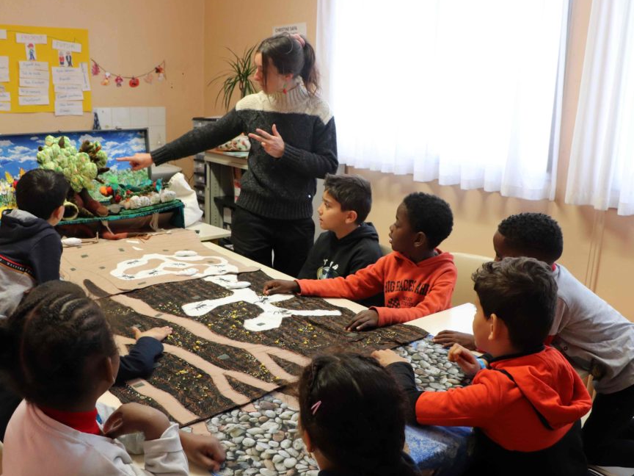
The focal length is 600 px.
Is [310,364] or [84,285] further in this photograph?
[84,285]

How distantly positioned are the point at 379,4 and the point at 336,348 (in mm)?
2461

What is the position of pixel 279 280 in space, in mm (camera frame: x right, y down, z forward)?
(-133, 152, 2103)

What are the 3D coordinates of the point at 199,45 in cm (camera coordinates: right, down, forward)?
(-99, -163, 505)

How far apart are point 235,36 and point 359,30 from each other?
58.2 inches

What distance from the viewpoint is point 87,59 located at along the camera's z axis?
4.43 metres

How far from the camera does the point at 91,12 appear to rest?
4402 mm

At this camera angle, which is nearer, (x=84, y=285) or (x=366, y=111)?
(x=84, y=285)

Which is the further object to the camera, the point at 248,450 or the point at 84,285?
the point at 84,285

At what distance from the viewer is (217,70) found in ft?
16.3

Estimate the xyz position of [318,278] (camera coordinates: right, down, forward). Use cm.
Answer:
(1, 16, 233)

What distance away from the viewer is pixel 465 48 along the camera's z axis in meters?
3.04

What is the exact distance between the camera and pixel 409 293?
6.62 feet

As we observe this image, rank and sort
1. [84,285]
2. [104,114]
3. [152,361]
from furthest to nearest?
[104,114]
[84,285]
[152,361]

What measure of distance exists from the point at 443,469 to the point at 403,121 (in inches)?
96.3

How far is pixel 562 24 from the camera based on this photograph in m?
2.70

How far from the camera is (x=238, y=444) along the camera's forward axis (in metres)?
1.20

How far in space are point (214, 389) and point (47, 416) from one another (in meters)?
0.49

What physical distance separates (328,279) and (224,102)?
3.14 meters

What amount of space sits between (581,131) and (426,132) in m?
0.85

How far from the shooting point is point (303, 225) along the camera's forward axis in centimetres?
256

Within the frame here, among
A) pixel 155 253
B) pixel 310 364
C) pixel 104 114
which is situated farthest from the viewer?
pixel 104 114

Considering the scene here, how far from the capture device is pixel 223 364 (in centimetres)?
153
